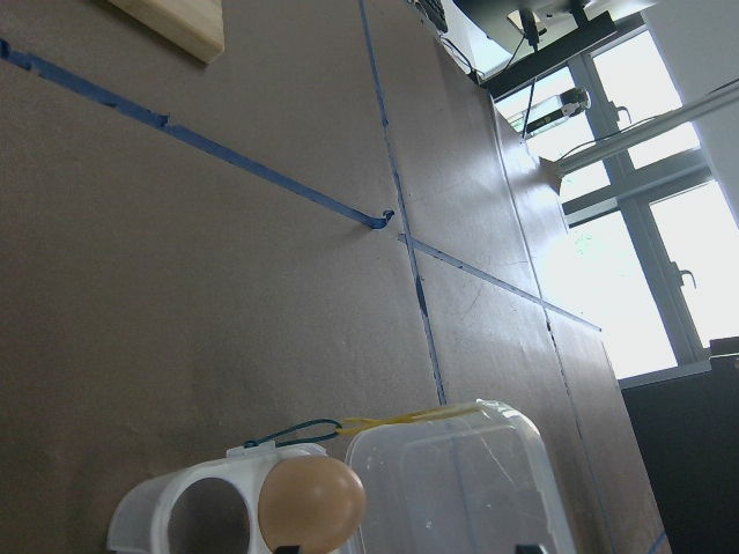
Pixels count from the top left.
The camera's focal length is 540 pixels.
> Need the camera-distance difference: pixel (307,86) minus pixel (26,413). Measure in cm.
25.6
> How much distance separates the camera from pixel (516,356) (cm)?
66.0
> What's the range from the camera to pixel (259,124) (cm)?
37.7
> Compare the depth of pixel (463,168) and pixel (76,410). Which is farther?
pixel (463,168)
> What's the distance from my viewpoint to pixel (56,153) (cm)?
24.1
